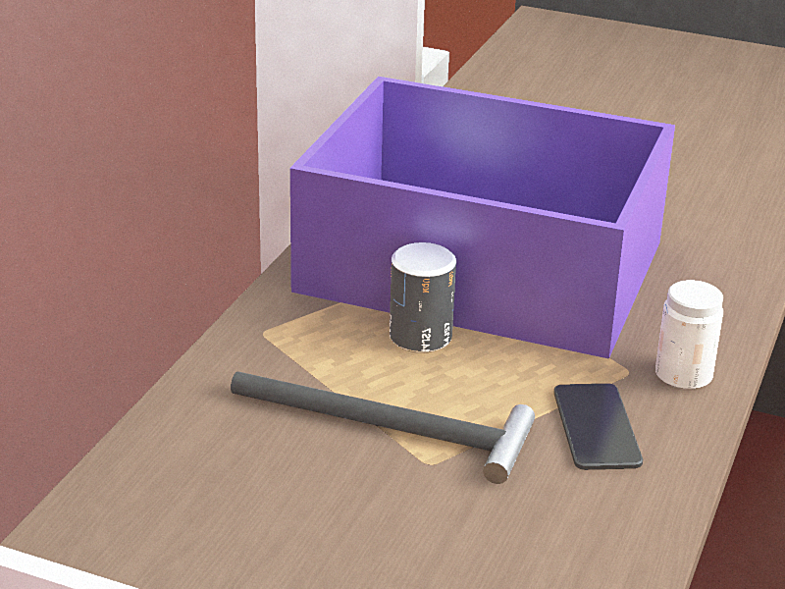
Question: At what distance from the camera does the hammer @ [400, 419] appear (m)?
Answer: ~1.62 m

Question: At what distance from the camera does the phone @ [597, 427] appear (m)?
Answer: ~1.64 m

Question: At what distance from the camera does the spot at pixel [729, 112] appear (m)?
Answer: ~2.38 m

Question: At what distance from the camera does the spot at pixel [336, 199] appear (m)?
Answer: ~1.79 m

